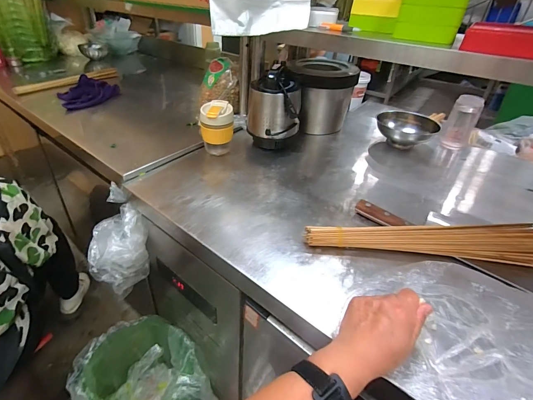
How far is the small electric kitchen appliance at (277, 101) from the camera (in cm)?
77.0
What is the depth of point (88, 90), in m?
0.985
